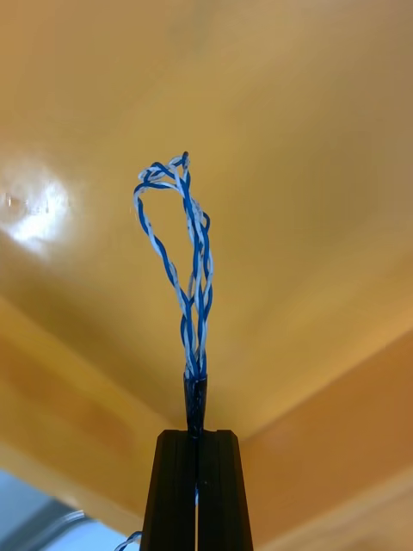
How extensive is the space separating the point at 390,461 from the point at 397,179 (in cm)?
14.3

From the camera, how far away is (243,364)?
0.690 feet

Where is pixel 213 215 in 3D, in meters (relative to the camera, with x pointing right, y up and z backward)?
(0.007, 0.030, -0.171)

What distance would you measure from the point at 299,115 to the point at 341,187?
4.1 cm

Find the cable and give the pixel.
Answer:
(194, 275)

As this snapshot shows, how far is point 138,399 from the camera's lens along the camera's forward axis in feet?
0.711

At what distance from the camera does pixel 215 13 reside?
0.137 m

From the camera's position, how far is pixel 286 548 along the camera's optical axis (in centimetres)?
18.5

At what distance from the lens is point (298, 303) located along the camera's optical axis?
0.637ft

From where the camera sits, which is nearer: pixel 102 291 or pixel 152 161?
pixel 152 161

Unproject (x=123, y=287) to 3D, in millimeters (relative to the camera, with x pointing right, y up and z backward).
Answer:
(-41, -6, -185)

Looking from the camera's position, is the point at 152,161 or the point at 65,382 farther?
the point at 65,382

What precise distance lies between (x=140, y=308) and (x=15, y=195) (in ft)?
0.277

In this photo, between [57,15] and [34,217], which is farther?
[34,217]

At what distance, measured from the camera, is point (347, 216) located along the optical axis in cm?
17.4

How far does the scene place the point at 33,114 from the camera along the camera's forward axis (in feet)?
0.489

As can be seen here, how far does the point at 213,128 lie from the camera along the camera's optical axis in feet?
0.507

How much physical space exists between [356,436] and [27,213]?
0.707 ft
